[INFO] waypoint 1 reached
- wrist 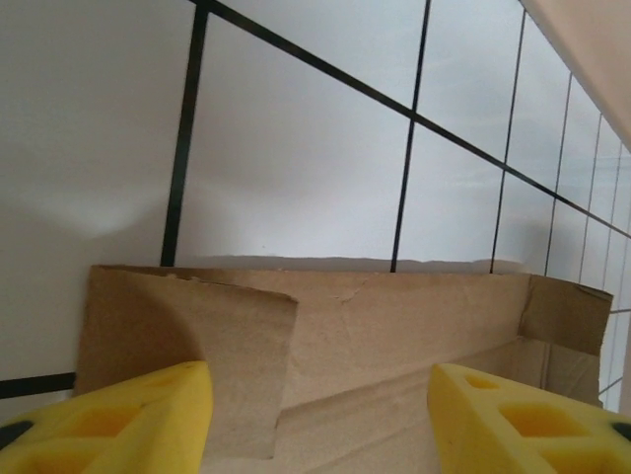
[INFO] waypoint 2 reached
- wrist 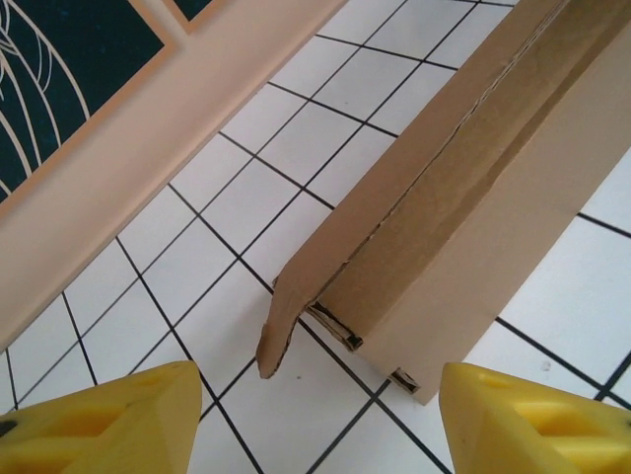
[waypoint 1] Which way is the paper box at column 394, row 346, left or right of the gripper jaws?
right
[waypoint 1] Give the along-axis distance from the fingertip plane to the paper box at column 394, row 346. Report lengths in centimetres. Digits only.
6.7
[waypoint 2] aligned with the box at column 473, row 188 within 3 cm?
no
